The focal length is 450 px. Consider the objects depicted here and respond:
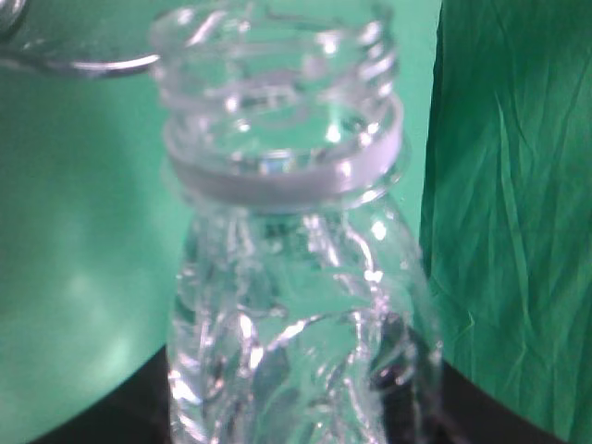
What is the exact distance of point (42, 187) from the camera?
0.448 feet

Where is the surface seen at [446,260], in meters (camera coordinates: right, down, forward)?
(0.137, 0.051, 0.422)

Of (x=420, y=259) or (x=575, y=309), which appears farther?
(x=420, y=259)

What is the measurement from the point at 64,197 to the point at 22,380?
5.5 centimetres

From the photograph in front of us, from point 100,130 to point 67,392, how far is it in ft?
0.278

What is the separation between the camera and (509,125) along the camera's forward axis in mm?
404

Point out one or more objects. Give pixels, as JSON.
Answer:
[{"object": "uncapped bottle", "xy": [288, 278]}]

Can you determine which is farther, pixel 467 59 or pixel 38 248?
pixel 467 59

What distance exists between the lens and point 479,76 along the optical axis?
0.424 metres

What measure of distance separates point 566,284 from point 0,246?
393 mm

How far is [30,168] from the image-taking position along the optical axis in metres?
0.134

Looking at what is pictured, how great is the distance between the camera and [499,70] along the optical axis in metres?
0.415

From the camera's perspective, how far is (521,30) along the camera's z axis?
0.411m

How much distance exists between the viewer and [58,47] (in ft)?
0.457

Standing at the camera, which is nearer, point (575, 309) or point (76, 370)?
point (76, 370)

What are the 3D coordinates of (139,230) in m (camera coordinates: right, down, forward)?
(-0.058, 0.009, 0.165)

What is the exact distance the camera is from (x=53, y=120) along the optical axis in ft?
0.455

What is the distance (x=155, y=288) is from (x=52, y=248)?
4.3 cm
